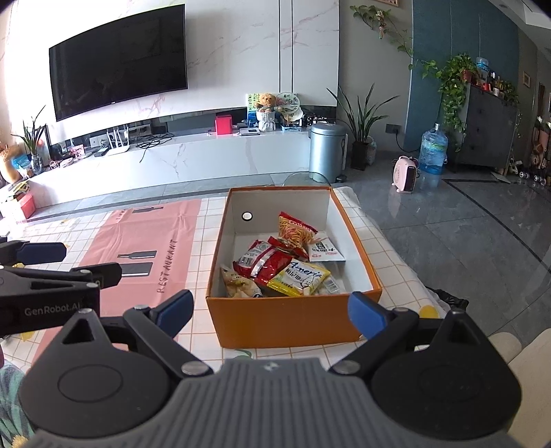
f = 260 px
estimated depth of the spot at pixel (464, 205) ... 1.56 metres
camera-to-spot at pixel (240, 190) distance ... 0.53 metres
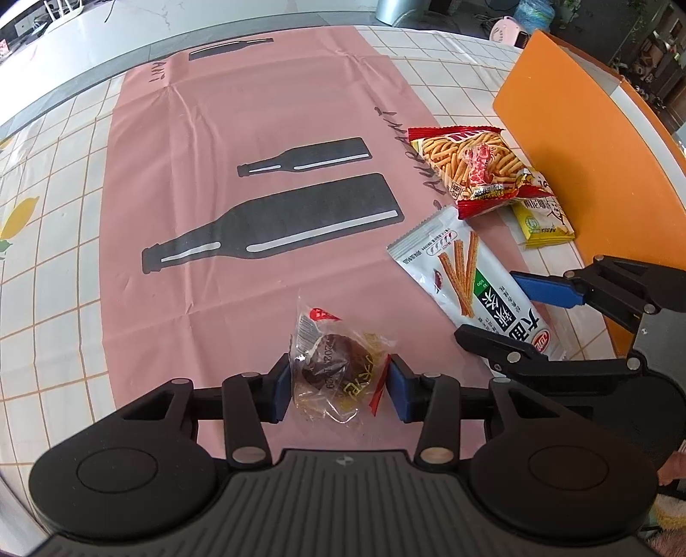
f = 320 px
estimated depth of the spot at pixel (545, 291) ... 0.17 metres
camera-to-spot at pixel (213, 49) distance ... 0.27 metres
